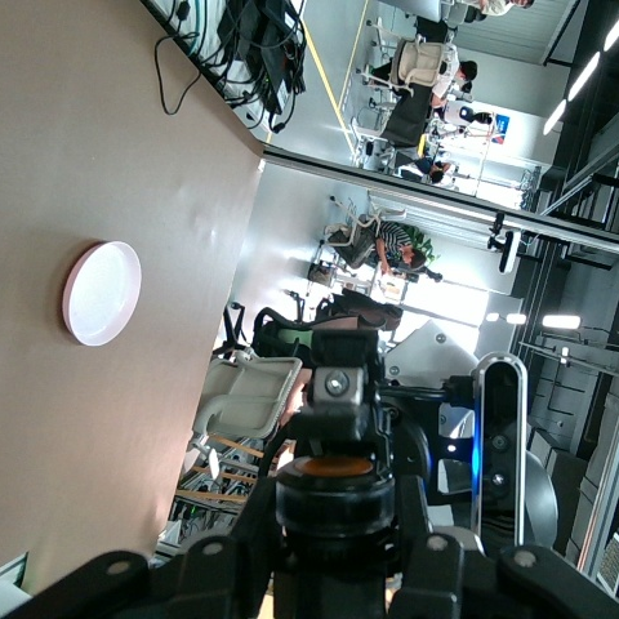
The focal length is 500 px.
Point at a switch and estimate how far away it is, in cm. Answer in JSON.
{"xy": [338, 468], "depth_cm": 16.4}
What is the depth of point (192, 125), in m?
1.005
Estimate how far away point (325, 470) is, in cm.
16.3
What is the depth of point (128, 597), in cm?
10.4
